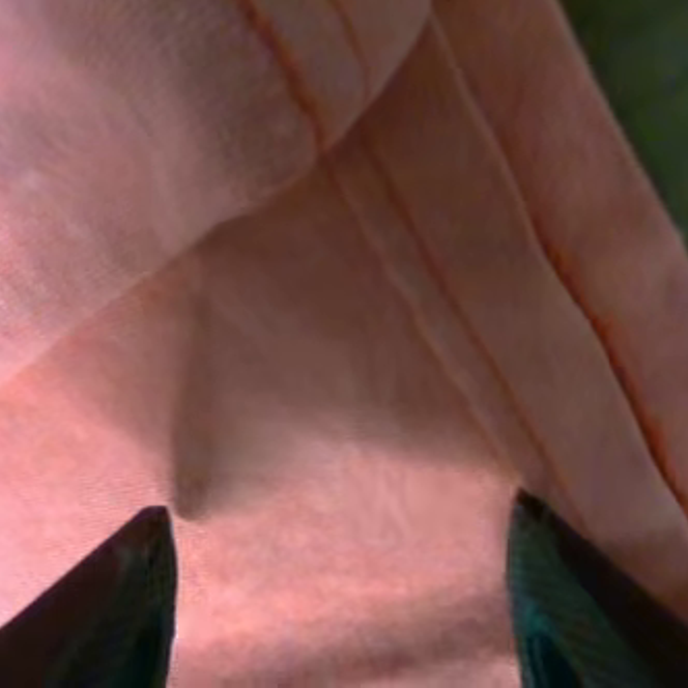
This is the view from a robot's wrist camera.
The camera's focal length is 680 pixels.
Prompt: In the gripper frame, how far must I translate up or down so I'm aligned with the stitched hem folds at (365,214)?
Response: Up by 48 millimetres.

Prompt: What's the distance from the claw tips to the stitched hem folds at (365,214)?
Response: 49 millimetres.

